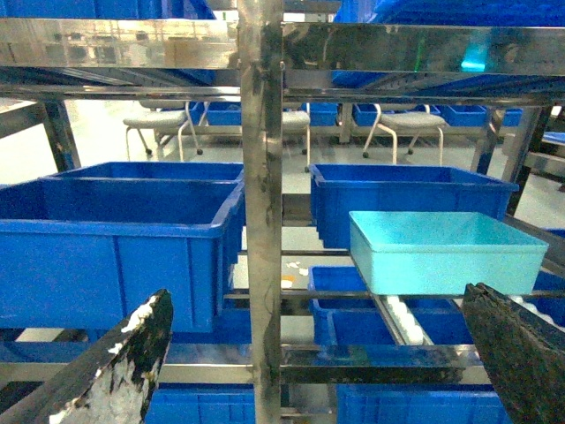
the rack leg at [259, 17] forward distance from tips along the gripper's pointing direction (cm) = 25
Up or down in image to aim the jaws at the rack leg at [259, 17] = up
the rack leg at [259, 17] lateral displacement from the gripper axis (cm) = 3 to the left
